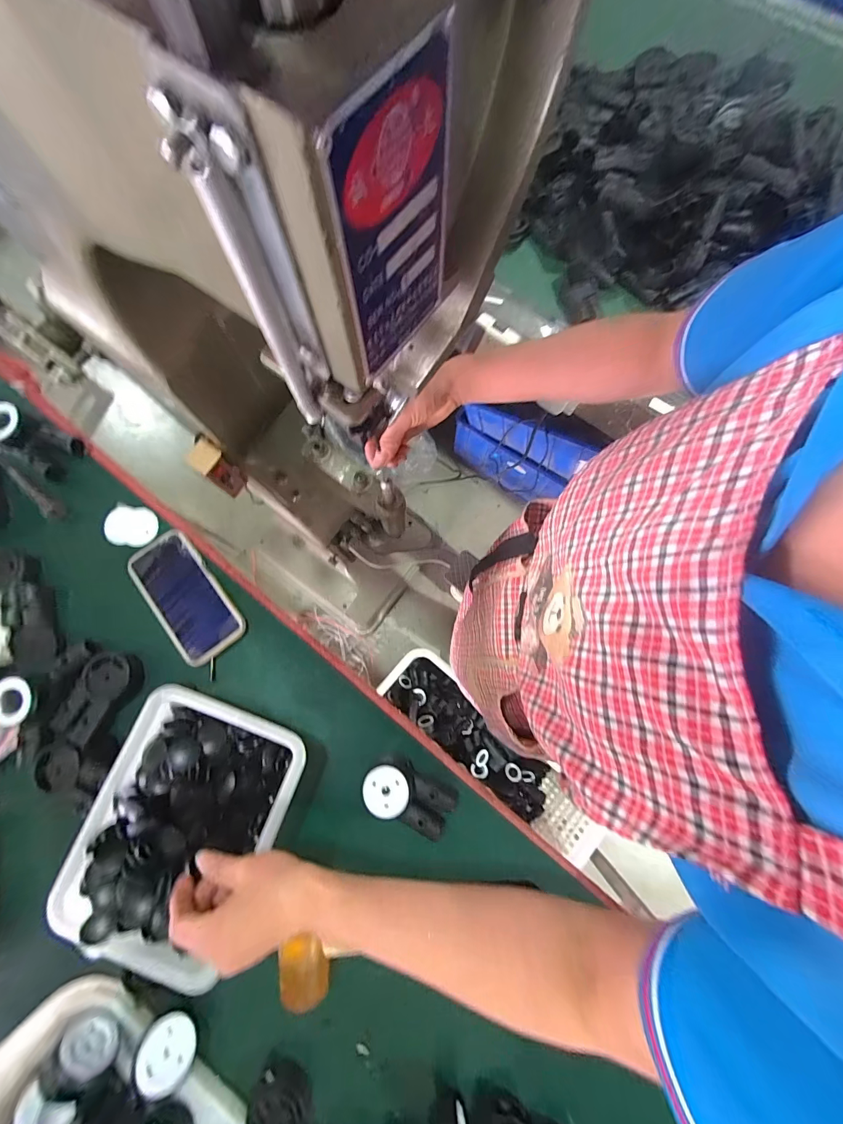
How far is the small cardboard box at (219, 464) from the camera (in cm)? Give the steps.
Opposite edges: (193, 445), (243, 489)
True span across the line of sight ≈ 11.7 cm
Span in pixels = √((243 - 193)² + (489 - 445)²) = 67 px
Focal length ≈ 380 px
Depth = focal length · true span / span in pixels = 380 · 11.7 / 67 = 66.4 cm
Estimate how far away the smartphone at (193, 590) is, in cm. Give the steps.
Opposite edges: (148, 545), (221, 653)
True span across the line of sight ≈ 16.6 cm
Span in pixels = √((221 - 148)² + (653 - 545)²) = 130 px
Depth = focal length · true span / span in pixels = 380 · 16.6 / 130 = 48.5 cm
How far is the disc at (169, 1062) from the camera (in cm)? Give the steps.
Opposite edges: (183, 1011), (146, 1101)
True span across the line of sight ≈ 9.6 cm
Span in pixels = √((183 - 146)² + (1101 - 1011)²) = 97 px
Depth = focal length · true span / span in pixels = 380 · 9.6 / 97 = 37.6 cm
